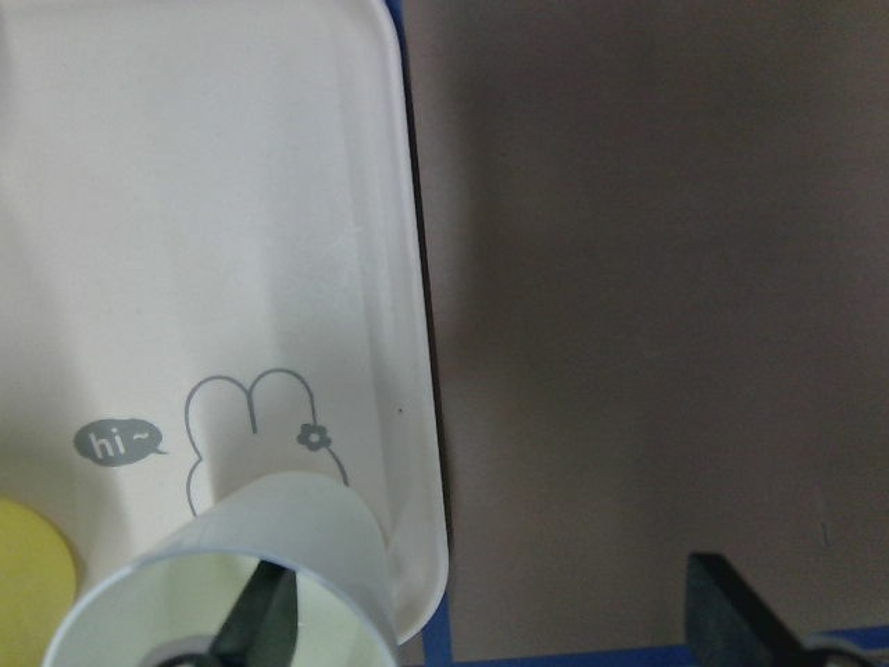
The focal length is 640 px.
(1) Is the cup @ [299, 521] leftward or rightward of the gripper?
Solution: Left
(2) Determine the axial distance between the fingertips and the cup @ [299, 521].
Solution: 0.7 in
